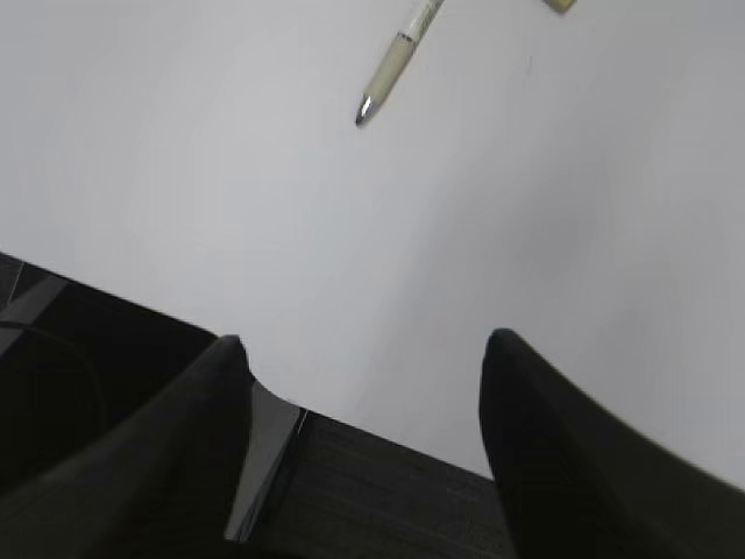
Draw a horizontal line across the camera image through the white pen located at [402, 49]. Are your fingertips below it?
yes

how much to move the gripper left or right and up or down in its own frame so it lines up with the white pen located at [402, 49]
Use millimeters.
22 millimeters right; 48 millimeters up

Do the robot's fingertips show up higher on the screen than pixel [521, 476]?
yes

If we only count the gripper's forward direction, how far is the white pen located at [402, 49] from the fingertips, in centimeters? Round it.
approx. 22 centimeters

